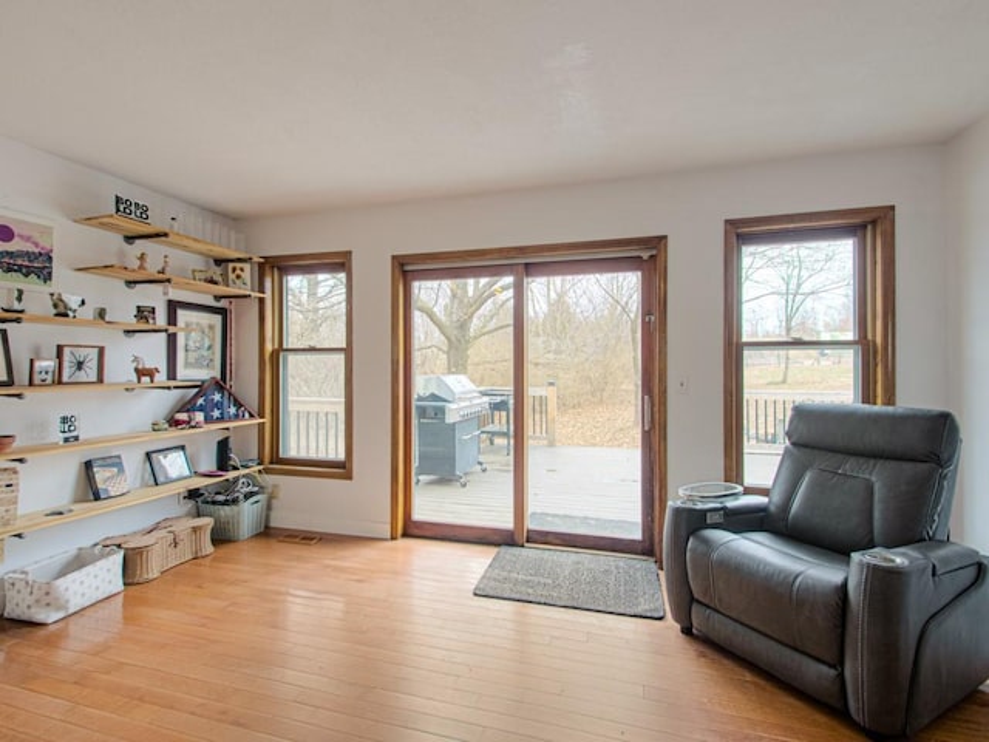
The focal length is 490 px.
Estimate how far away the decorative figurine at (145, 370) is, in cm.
334.6
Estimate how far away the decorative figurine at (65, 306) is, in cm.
285.2
